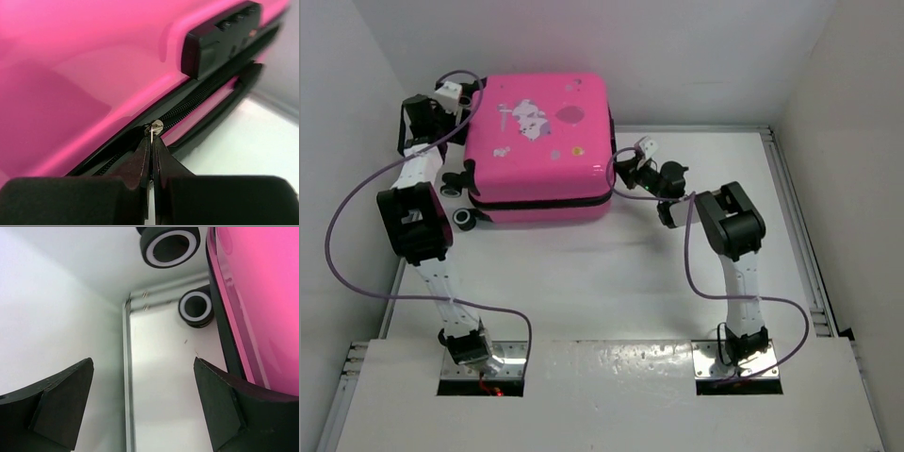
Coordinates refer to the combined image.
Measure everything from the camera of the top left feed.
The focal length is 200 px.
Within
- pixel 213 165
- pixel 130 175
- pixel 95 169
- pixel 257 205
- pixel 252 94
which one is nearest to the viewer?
pixel 257 205

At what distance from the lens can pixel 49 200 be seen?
0.105ft

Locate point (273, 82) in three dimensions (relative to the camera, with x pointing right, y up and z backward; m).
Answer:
(0.223, 0.054, -0.357)

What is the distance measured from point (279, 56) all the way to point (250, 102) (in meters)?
0.09

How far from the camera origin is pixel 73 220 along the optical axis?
0.099 ft

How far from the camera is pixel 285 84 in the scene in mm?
342

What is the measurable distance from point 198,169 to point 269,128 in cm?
12.9

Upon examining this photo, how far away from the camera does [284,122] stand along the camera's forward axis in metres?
0.29

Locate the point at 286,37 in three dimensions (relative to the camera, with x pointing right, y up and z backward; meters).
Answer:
(0.215, 0.117, -0.309)

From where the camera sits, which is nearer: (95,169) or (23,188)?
(23,188)

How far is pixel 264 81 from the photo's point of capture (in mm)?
369

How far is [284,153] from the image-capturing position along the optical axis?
255mm

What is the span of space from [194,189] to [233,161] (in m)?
0.24

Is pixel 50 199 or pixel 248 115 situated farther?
pixel 248 115

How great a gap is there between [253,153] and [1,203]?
279 mm

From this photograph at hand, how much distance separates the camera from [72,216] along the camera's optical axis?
3.0 cm

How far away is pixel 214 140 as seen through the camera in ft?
0.90
